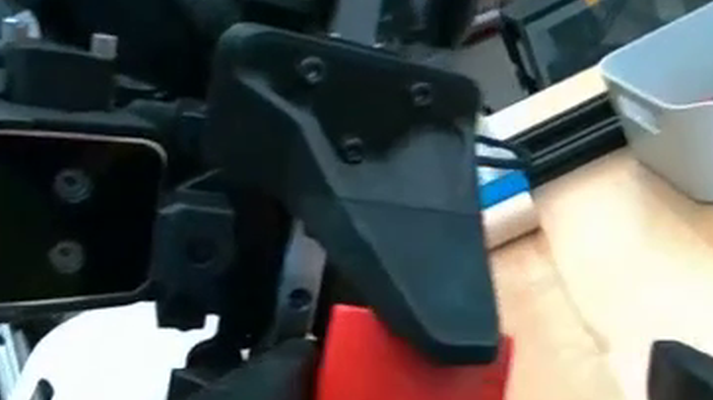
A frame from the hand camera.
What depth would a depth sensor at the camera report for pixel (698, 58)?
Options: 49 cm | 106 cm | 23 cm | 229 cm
49 cm
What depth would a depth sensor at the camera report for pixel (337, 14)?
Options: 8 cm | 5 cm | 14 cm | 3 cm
14 cm
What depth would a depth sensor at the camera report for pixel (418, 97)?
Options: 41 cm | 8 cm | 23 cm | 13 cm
13 cm
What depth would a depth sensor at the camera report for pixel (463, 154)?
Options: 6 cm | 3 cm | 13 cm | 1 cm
13 cm
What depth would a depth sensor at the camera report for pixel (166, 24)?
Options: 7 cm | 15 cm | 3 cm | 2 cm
15 cm
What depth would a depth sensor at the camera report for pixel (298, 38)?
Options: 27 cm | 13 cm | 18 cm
13 cm
